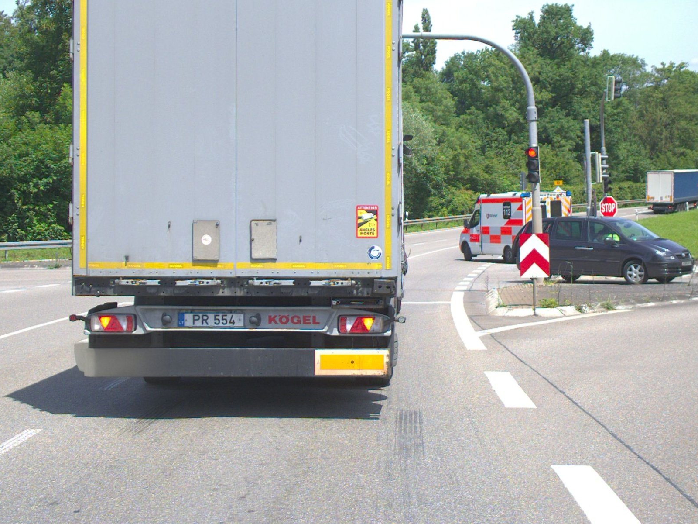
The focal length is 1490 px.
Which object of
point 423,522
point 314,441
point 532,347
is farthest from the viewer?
point 532,347

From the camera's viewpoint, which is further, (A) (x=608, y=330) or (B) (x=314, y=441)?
(A) (x=608, y=330)

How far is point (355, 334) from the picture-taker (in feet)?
46.2

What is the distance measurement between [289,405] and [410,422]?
1069 mm

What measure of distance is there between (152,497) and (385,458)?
2.07m

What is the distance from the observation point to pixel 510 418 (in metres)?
11.9

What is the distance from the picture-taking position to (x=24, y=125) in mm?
66207

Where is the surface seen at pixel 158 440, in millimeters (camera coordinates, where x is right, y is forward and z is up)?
(-1390, 10896, -1290)

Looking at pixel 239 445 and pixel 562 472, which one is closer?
pixel 562 472

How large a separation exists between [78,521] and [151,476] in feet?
4.51

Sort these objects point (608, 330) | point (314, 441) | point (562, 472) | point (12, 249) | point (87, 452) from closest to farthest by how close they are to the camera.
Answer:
point (562, 472) < point (87, 452) < point (314, 441) < point (608, 330) < point (12, 249)

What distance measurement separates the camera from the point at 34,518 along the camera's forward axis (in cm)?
796

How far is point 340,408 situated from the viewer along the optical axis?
463 inches

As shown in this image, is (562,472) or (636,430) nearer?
(562,472)

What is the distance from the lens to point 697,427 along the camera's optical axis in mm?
11484

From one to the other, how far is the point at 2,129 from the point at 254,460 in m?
56.8

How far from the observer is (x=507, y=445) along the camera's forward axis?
415 inches

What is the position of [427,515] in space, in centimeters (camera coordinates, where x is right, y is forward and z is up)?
(42, 799, -134)

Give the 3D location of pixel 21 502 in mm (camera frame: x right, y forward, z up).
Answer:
(-1841, 8378, -1343)

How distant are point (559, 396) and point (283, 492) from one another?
5.59 metres

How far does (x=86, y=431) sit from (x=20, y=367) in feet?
17.9

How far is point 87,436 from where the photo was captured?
1095cm

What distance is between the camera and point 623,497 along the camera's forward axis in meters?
8.56
